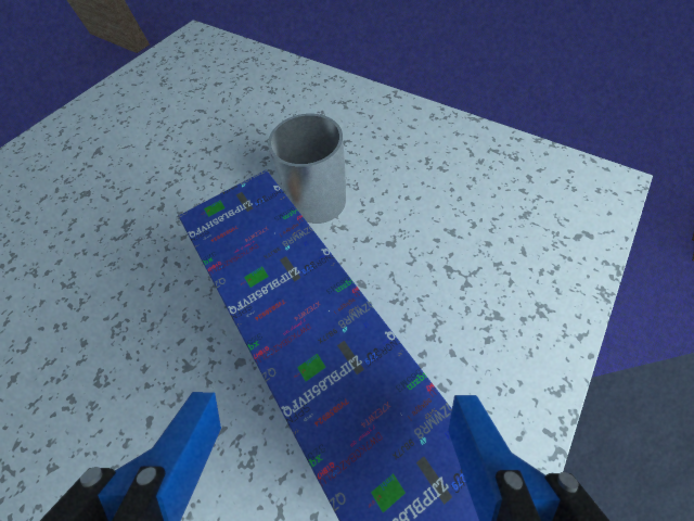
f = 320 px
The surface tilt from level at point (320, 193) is 88 degrees.
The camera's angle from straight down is 28 degrees.
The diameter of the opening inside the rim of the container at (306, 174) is 2.9 inches.
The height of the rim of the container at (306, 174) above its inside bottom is 4.0 inches.
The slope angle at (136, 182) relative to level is 0 degrees.
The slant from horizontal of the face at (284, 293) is 0 degrees.
